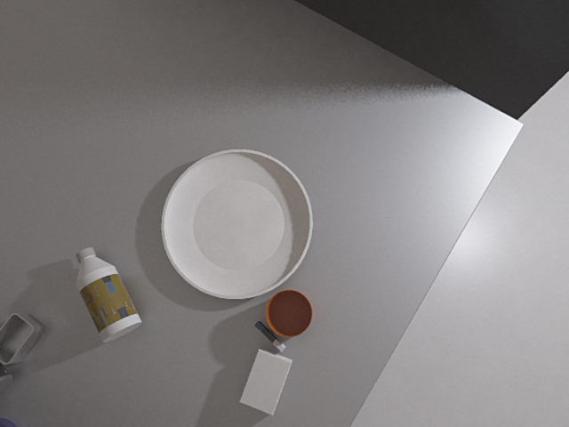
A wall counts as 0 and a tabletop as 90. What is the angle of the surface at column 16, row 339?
90°

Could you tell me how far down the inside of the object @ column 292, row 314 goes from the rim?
53 mm

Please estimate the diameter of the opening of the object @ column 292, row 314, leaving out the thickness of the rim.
72 mm

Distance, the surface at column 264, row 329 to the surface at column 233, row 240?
165 mm

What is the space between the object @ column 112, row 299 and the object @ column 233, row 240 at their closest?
86 mm

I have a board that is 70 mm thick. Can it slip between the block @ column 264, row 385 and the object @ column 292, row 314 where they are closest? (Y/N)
N

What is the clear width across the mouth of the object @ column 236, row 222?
249 mm

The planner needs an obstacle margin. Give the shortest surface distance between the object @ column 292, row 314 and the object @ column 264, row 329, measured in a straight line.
7 mm

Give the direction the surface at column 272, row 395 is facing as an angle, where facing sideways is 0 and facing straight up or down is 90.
90°

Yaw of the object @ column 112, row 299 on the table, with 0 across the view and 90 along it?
61°

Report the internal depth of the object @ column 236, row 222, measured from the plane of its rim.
24 mm

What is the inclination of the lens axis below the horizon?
79°

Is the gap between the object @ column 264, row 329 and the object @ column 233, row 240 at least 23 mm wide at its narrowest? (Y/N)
Y

